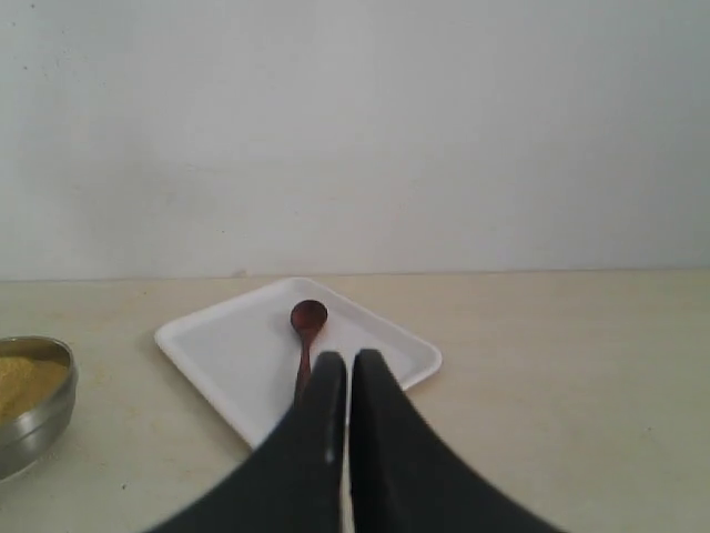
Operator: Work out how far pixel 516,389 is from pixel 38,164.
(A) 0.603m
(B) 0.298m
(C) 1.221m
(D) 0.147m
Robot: (A)
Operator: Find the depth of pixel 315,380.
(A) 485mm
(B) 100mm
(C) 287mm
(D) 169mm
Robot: (B)
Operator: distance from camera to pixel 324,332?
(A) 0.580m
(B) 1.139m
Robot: (A)
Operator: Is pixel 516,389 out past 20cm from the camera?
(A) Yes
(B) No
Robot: (A)
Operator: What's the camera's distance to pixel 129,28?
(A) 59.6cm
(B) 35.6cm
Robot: (A)
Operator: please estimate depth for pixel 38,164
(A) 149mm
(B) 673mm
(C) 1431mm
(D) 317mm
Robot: (B)
